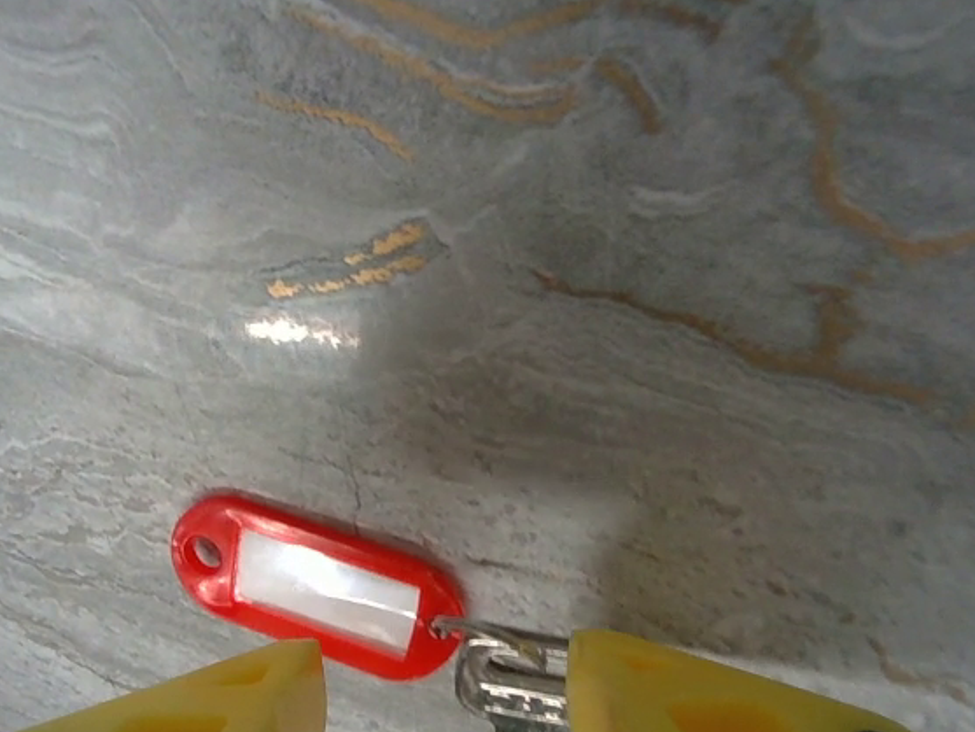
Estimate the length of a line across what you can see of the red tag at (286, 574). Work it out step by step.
Physical span: about 4.9 cm
Opposite edges: (173, 532), (457, 638)
Apparent span = sqrt((457 - 173)^2 + (638 - 532)^2) = 303 px
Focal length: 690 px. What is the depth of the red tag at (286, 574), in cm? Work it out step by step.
Depth = focal length * physical span / apparent span = 690 * 4.9 / 303 = 11.2 cm
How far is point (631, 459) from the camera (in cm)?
8.4
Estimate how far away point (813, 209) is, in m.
0.064
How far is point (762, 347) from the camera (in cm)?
7.2
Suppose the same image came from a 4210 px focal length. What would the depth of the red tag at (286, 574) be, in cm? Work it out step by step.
Depth = focal length * physical span / apparent span = 4210 * 4.9 / 303 = 68.1 cm
